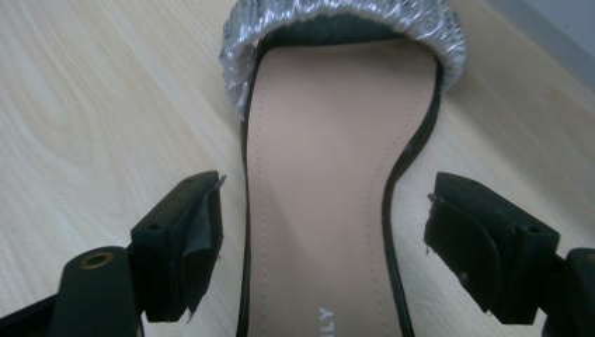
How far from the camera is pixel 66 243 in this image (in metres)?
0.135

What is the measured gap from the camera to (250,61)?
124mm

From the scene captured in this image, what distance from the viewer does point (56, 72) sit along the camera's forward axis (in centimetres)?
15.4

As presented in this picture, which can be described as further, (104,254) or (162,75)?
(162,75)

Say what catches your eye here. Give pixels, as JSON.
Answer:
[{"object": "sandal", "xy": [330, 190]}]

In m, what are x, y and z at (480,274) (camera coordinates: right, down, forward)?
(0.045, 0.026, 0.074)

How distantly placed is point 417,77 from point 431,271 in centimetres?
8.2

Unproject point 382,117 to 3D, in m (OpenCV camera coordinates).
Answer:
(0.036, -0.022, 0.126)

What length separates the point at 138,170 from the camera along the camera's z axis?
141 millimetres

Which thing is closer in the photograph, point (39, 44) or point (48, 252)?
point (48, 252)

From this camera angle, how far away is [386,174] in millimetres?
119

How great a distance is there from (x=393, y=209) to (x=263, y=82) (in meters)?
0.080

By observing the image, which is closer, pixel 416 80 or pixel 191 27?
pixel 416 80

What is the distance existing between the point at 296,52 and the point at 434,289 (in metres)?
0.117

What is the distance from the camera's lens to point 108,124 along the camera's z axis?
147mm

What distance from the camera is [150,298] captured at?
0.068 m

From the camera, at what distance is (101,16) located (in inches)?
6.32

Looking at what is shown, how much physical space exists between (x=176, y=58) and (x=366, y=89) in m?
0.096
